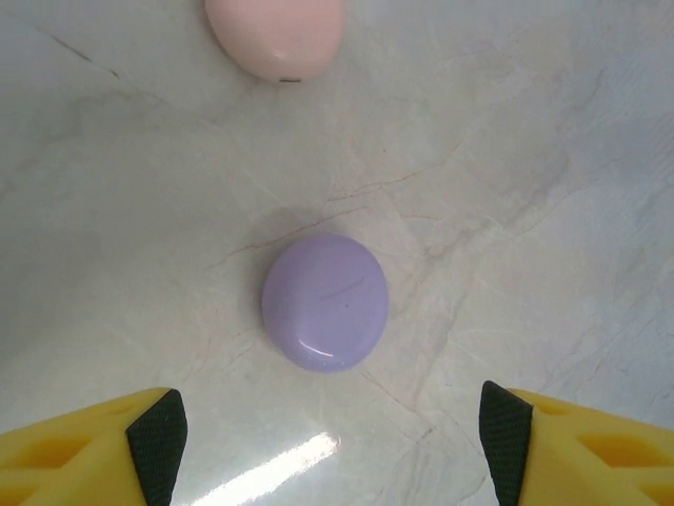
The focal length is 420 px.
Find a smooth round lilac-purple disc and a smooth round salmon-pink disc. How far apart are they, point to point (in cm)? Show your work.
Smooth round lilac-purple disc: pixel (323, 302), depth ≈ 14.0 cm
Smooth round salmon-pink disc: pixel (276, 37), depth ≈ 13.2 cm
Gap across the image ≈ 8.7 cm
Depth gap = 14.0 - 13.2 = 0.8 cm
Straight-line distance = sqrt(gap across the image^2 + depth gap^2) = sqrt(8.7^2 + 0.8^2) = 8.7 cm
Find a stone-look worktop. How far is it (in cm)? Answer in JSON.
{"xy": [547, 158], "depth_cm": 26.0}
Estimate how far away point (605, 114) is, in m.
0.309
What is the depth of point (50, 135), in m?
0.112
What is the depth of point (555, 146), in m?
0.266
